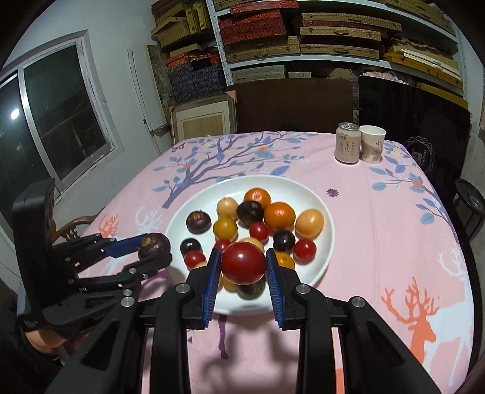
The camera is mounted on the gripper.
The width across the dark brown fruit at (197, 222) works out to 4.2 centimetres.
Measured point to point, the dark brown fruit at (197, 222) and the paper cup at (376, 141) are 42.5 centimetres apart.
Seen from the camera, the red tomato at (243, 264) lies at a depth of 10.8 centimetres.
